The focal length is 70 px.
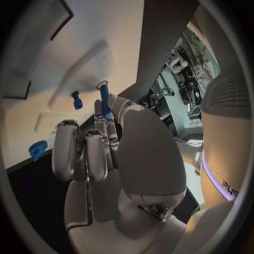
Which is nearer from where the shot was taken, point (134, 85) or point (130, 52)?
point (130, 52)

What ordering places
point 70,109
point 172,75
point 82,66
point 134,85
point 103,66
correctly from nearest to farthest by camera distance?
point 82,66
point 103,66
point 70,109
point 134,85
point 172,75

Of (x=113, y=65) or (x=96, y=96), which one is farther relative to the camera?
(x=96, y=96)

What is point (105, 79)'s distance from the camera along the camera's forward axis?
11.7cm

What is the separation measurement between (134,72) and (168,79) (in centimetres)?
300.1

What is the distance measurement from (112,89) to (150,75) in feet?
0.535

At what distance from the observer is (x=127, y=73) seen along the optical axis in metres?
0.145

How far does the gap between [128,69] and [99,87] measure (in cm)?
7.0

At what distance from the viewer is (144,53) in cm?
10.9

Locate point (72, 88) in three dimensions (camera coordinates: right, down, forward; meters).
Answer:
(-0.073, -0.043, 0.078)

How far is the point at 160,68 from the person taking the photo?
215 mm

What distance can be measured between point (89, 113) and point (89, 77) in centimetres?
13.5

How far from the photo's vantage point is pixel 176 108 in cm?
249.3

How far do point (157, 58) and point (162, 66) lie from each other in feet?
0.248

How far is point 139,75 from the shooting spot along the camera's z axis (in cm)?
18.4

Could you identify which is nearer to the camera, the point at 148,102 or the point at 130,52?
the point at 130,52

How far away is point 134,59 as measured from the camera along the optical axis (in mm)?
113

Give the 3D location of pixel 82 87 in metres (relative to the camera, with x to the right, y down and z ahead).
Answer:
(-0.065, -0.048, 0.091)

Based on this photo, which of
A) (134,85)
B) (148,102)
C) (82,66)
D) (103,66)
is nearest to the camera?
(82,66)

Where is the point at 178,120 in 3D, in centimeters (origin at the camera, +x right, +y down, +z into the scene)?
(228.8, -18.6, 260.8)

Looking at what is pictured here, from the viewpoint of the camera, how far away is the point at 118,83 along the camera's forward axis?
160mm

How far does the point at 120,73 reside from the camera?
131 millimetres
